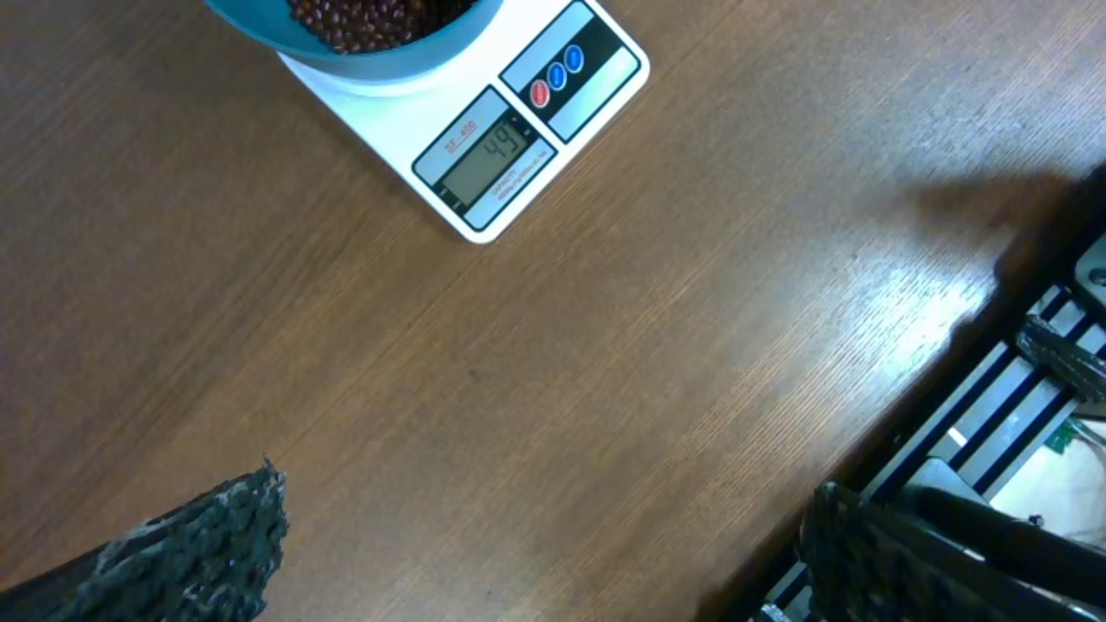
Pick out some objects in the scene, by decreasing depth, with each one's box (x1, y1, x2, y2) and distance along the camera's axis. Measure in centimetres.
- white digital kitchen scale: [282, 0, 650, 244]; 32.5 cm
- blue bowl: [206, 0, 505, 83]; 29.0 cm

